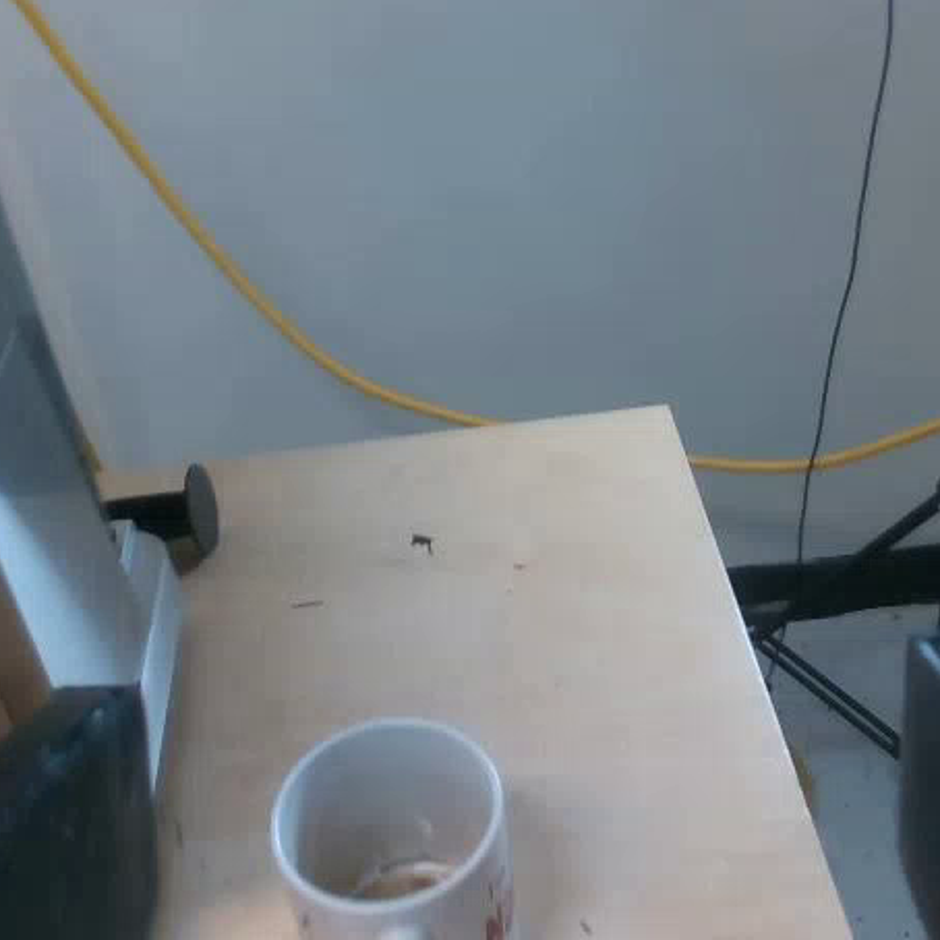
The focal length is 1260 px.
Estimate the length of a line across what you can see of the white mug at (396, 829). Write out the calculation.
Physical span ≈ 8.1 cm
Edge pixels: (270, 829), (508, 829)
Span in pixels = 508 - 270 = 238 px
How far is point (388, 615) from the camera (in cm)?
65.0
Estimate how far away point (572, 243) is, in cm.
116.0
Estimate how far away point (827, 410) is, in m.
1.296
